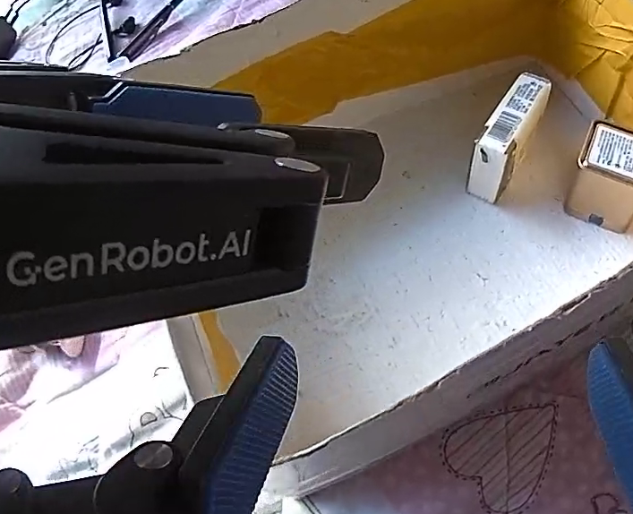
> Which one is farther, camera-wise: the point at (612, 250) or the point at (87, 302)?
the point at (612, 250)
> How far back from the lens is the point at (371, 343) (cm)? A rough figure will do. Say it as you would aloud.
thirty-two centimetres
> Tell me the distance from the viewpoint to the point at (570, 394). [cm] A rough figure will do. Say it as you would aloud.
twenty-eight centimetres
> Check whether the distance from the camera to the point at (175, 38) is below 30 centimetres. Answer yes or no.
no
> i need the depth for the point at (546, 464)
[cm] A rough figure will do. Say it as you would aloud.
twenty-six centimetres
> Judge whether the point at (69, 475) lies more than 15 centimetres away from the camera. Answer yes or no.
yes
